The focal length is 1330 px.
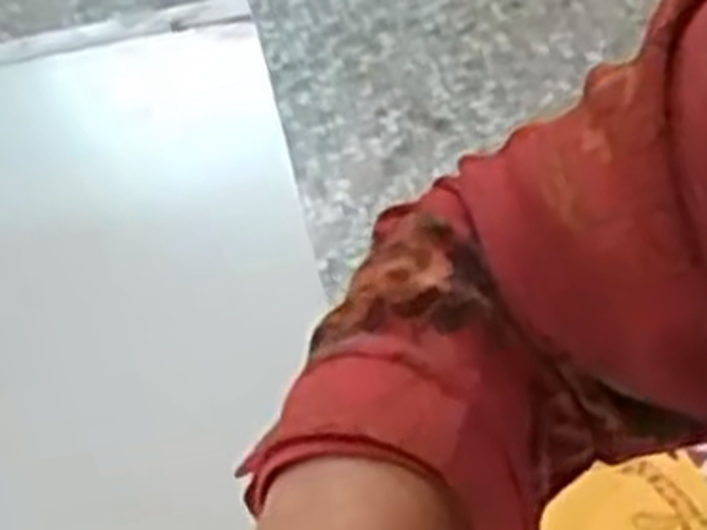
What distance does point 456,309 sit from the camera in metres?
0.356

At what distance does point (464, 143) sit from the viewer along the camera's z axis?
6.824 ft

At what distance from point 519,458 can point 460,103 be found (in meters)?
1.783

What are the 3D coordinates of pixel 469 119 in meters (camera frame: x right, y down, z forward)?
(0.178, -0.224, 2.083)

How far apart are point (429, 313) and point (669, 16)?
3.72 inches

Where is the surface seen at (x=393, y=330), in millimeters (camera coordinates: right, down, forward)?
(10, 17, 349)

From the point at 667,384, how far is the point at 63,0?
257.7 cm

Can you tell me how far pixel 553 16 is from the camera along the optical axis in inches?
92.47

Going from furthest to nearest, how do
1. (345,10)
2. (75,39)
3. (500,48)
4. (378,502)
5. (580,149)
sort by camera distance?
(345,10), (500,48), (75,39), (580,149), (378,502)

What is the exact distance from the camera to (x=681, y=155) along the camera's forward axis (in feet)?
1.033

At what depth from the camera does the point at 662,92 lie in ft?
1.069

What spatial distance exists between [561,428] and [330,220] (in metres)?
1.593

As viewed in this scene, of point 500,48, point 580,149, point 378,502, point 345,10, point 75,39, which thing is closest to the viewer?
point 378,502

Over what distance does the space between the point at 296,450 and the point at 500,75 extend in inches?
75.18

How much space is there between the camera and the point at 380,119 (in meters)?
2.120

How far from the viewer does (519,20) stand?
92.92 inches

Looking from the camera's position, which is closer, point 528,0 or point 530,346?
point 530,346

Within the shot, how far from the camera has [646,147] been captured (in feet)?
1.058

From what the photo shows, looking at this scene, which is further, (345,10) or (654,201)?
(345,10)

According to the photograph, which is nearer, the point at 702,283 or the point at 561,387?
the point at 702,283

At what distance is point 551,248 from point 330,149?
176.2 cm

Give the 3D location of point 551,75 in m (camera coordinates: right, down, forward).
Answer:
(0.318, -0.303, 2.184)

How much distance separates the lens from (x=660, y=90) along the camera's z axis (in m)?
0.326
